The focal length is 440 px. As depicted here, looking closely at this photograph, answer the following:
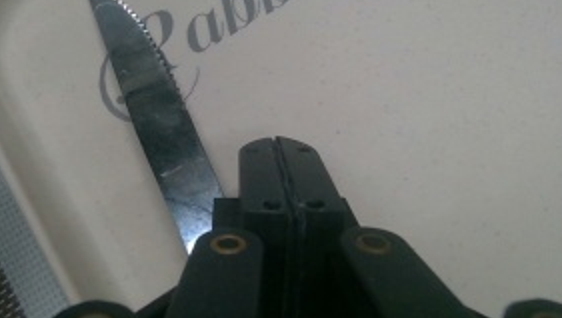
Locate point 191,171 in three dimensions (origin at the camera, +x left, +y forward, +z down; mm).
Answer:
(23, 107, 3)

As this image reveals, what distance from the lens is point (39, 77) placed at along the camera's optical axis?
0.119 meters

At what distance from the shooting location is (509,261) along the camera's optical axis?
0.378ft

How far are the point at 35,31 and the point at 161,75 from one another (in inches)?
1.70

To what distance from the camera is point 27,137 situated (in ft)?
0.366

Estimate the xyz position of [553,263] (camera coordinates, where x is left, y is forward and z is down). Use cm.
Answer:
(-6.7, 11.6, 2.6)

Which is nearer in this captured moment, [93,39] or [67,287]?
[67,287]

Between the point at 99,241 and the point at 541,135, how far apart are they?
0.400ft

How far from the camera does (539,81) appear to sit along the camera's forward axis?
133mm

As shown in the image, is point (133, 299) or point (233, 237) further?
point (133, 299)

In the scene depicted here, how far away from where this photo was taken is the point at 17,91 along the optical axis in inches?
4.60

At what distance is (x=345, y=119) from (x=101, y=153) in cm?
6.8

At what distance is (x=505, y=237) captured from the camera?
117mm

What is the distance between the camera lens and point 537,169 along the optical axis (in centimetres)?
12.4

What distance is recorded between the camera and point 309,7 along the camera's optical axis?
0.134 metres

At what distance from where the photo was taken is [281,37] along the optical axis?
0.427 ft

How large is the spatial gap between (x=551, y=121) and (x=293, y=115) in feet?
0.234

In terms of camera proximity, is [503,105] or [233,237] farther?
[503,105]

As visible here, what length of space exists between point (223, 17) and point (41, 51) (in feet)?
0.183

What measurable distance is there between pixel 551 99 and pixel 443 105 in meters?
0.031

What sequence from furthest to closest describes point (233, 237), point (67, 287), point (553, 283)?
1. point (553, 283)
2. point (67, 287)
3. point (233, 237)

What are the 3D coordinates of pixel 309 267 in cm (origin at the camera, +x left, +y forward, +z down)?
(-0.4, 7.5, 1.8)

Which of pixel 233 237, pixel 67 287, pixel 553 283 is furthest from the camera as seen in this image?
pixel 553 283
